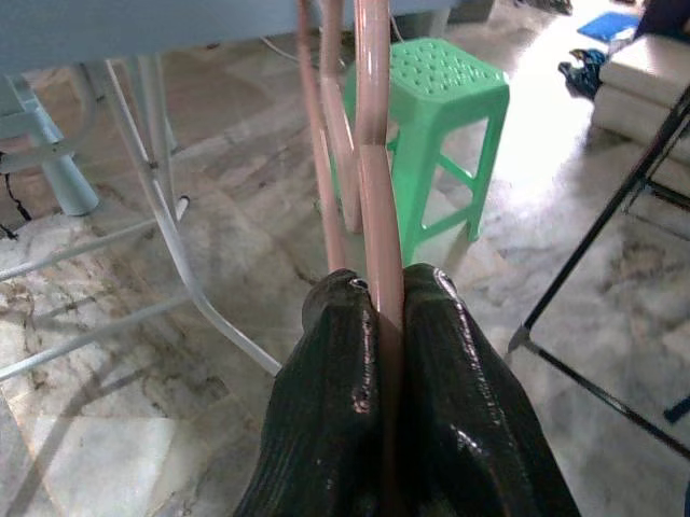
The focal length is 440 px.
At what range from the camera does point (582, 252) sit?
79.9 centimetres

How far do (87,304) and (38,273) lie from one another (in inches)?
6.17

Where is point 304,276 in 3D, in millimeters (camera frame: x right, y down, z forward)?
(-101, 52, 1014)

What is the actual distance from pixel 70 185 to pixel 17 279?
9.59 inches

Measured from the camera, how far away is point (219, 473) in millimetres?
730

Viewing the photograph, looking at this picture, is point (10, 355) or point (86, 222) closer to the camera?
point (10, 355)

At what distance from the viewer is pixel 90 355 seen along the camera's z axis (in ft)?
2.768

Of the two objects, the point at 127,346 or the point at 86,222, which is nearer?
the point at 127,346

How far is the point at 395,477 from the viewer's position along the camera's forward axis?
67mm

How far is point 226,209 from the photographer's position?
1.142 metres

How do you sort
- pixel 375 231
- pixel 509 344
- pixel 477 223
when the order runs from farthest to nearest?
pixel 477 223 > pixel 509 344 > pixel 375 231

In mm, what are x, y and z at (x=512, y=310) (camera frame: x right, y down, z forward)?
(378, 131, 1001)

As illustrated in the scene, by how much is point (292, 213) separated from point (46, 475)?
2.402 ft

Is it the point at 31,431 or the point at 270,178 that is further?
the point at 270,178

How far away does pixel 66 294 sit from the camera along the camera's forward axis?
3.049 feet

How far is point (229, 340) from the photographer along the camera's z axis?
2.916ft

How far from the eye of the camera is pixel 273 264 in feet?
3.383

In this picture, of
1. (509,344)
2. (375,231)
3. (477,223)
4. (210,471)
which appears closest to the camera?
(375,231)

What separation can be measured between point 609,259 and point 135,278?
1173 millimetres

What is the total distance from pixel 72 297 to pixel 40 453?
31.9 centimetres

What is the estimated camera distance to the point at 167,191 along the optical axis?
765 mm

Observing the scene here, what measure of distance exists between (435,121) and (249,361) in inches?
22.68

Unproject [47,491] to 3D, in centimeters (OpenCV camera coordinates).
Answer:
(-48.2, 38.2, 69.8)
